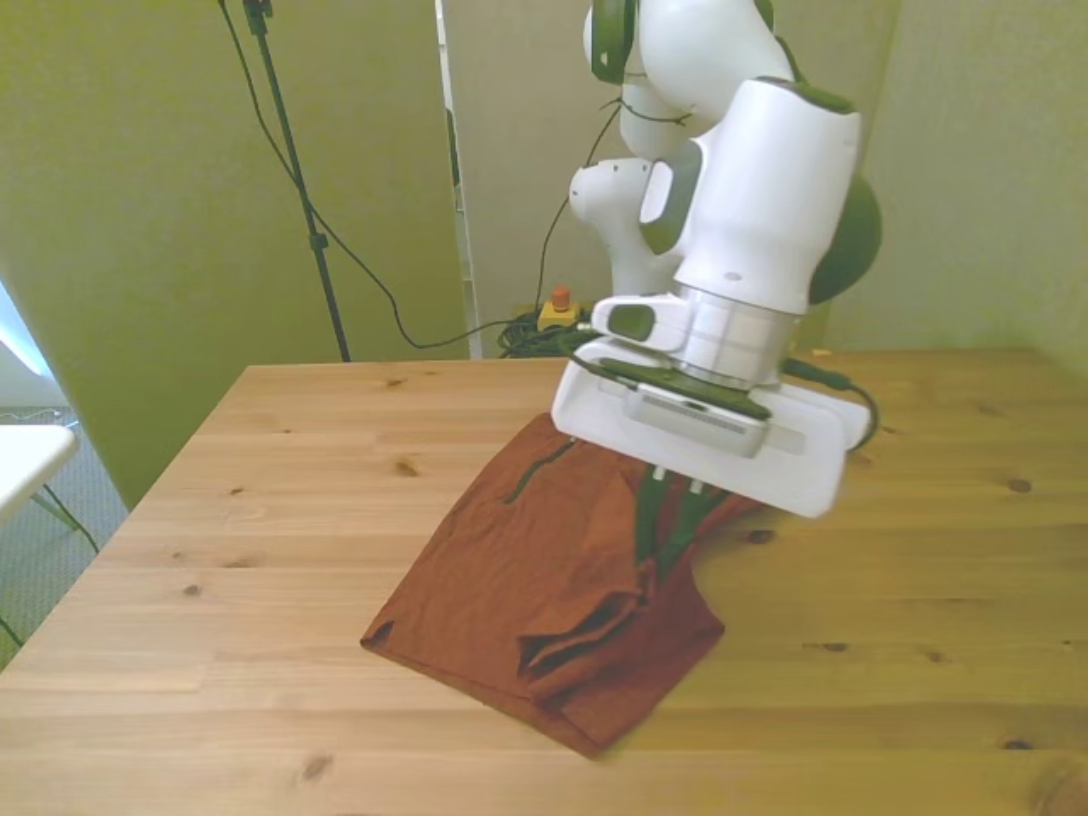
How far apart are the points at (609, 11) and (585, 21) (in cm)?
4.1
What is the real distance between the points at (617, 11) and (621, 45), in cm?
3.6
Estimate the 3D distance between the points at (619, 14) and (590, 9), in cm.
4.7
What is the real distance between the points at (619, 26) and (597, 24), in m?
0.03
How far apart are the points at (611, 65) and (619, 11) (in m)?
0.06
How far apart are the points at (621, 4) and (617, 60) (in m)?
0.06
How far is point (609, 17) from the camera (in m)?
0.73
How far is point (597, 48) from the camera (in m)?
0.76
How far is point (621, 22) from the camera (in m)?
0.73
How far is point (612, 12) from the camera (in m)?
0.73
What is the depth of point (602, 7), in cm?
73.3
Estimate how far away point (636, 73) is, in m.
0.78
